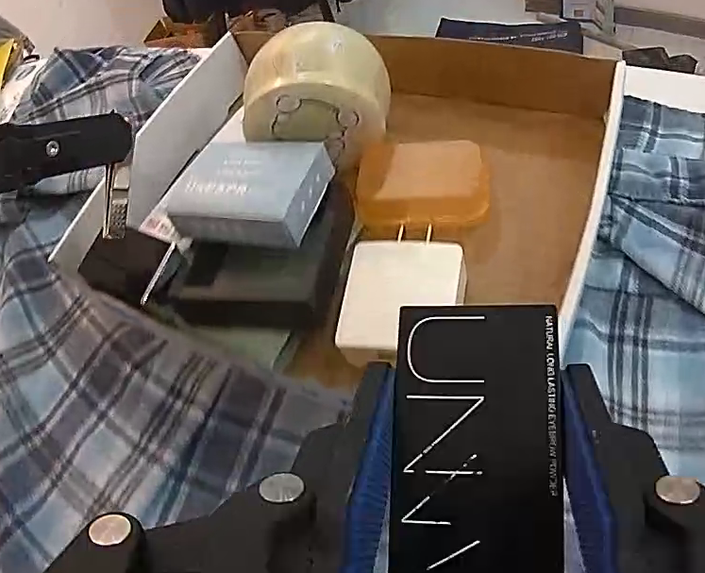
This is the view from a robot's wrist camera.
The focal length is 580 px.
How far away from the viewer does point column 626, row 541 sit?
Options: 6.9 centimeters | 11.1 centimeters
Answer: 6.9 centimeters
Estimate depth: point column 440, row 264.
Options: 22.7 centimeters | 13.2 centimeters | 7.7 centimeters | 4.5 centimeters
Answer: 22.7 centimeters
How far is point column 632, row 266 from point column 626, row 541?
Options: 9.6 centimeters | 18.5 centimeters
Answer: 18.5 centimeters
